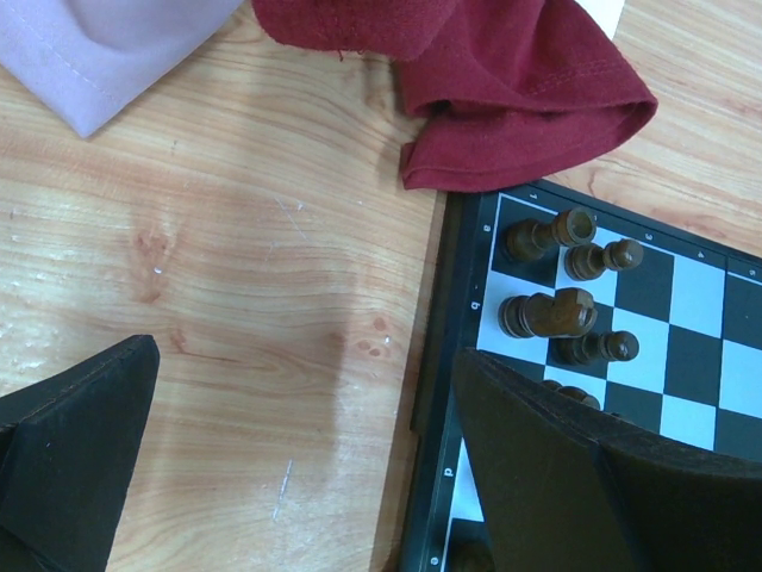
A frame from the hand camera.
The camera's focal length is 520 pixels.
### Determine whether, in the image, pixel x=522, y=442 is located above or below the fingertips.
Below

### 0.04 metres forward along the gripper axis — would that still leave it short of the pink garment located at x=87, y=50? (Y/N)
Y

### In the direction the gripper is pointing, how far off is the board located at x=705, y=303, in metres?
0.067 metres

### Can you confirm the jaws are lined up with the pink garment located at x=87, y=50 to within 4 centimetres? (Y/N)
N

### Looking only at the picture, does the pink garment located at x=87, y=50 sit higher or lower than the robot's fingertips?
Higher

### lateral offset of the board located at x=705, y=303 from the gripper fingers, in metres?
Right by 0.183 metres

